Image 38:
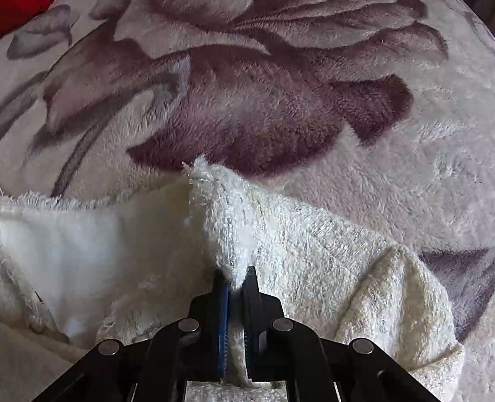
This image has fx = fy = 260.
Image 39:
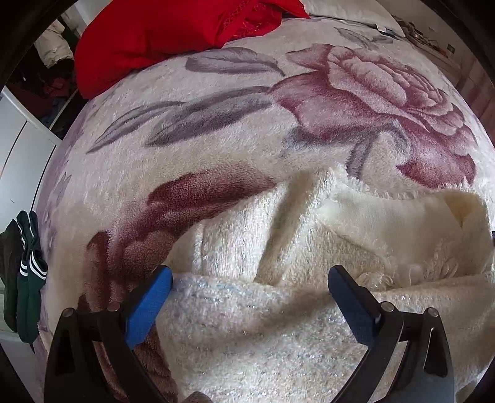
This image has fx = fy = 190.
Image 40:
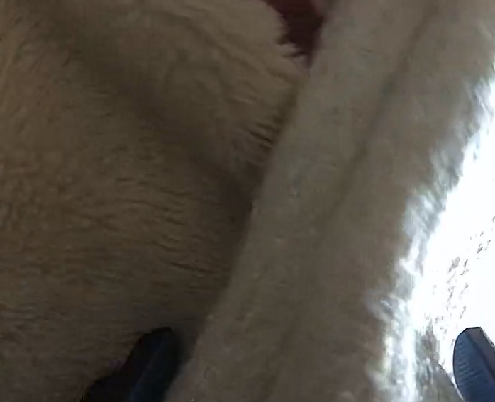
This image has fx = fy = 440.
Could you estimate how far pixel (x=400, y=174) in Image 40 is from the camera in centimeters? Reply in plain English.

About 8.6 centimetres.

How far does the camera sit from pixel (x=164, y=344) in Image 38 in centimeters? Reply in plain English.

It's about 6.1 centimetres away.

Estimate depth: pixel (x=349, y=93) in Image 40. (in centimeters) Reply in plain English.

I'd say 9.8 centimetres.

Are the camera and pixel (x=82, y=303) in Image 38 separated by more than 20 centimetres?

No.

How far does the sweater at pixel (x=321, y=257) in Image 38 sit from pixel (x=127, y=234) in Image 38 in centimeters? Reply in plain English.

10.4 centimetres or so.

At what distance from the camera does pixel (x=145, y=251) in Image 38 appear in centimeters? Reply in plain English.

That's 13.0 centimetres.

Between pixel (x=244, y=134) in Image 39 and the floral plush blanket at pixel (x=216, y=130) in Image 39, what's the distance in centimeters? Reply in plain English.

It's about 3.8 centimetres.

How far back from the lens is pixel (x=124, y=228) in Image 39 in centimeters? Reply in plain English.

That's 19.0 centimetres.

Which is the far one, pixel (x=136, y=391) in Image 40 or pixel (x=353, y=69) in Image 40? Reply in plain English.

I think pixel (x=353, y=69) in Image 40.

